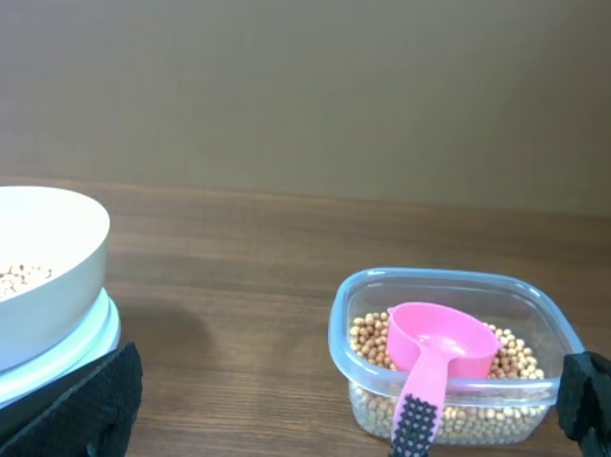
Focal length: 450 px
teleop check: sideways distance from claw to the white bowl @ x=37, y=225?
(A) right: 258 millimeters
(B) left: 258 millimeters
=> B
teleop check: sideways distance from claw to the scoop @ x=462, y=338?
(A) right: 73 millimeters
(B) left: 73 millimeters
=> A
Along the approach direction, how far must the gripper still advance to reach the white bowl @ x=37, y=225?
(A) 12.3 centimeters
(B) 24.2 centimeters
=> B
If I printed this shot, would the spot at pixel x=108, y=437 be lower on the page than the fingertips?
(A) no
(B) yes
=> B
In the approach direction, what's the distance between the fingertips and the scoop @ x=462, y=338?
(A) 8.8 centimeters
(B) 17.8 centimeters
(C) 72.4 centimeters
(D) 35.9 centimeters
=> B
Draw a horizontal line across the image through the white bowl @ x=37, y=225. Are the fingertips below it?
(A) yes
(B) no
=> A
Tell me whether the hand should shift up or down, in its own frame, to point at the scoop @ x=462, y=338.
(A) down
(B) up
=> A
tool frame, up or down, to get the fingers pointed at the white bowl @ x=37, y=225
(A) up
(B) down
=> B
